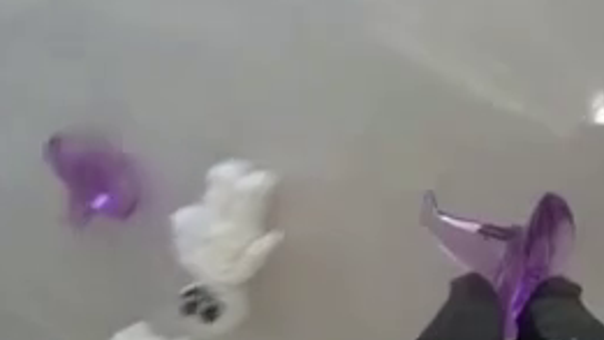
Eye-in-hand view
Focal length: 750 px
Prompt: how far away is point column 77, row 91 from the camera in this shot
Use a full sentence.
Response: The camera depth at point column 77, row 91 is 17.8 cm.

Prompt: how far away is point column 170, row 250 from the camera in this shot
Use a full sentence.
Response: The camera depth at point column 170, row 250 is 17.2 cm.

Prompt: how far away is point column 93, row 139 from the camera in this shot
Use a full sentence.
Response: The camera depth at point column 93, row 139 is 17.8 cm.

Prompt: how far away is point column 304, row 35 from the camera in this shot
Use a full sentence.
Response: The camera depth at point column 304, row 35 is 14.9 cm.

